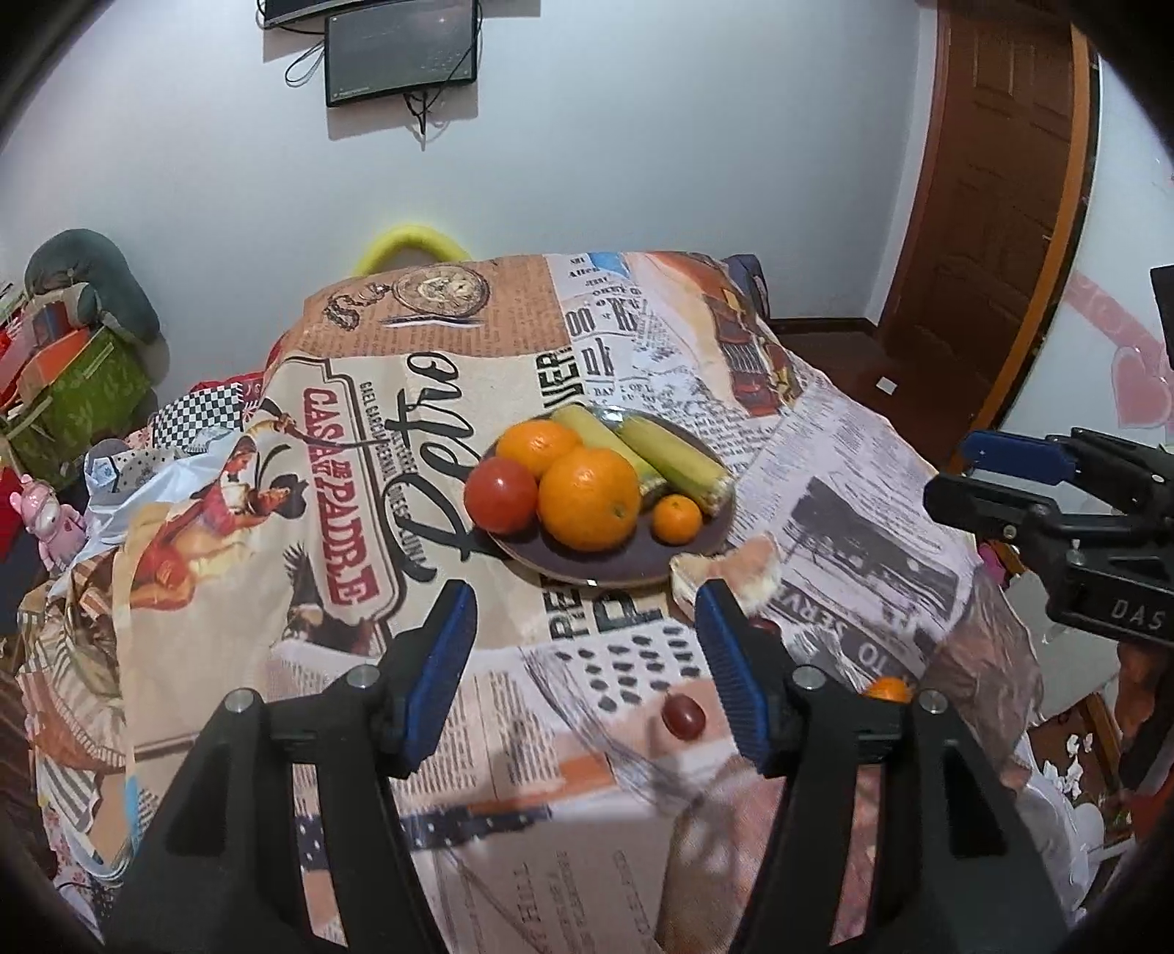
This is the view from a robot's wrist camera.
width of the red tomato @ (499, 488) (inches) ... 1.8
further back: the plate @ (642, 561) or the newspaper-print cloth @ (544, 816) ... plate
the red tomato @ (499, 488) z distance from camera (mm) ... 268
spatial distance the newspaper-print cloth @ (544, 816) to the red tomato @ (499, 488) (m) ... 0.188
